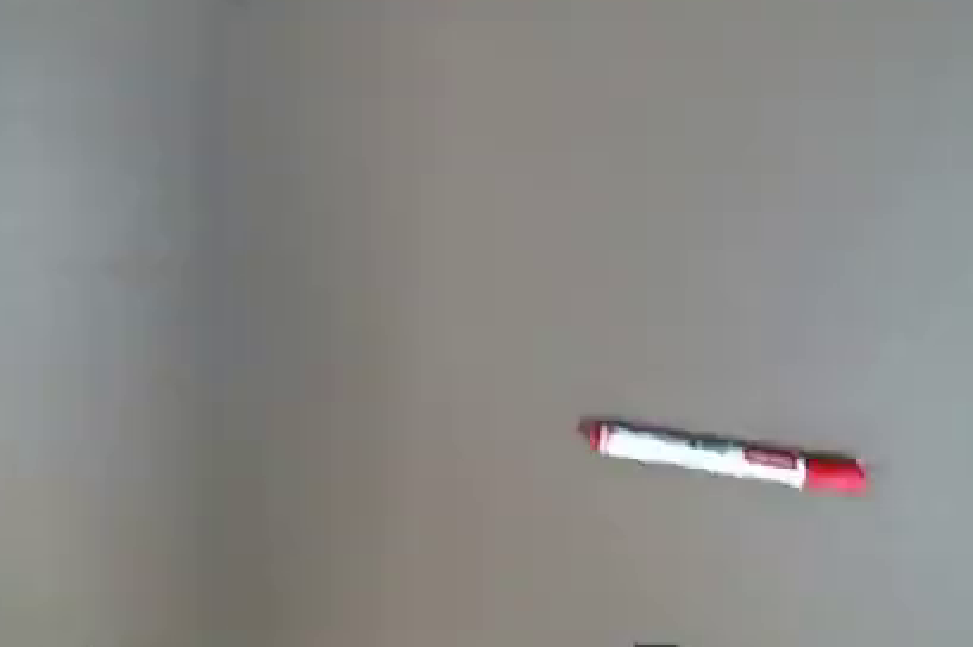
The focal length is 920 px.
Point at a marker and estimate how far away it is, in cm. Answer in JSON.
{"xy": [612, 438], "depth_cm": 50.5}
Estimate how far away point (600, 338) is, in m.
0.497
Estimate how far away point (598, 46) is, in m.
0.455
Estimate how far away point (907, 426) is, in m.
0.481
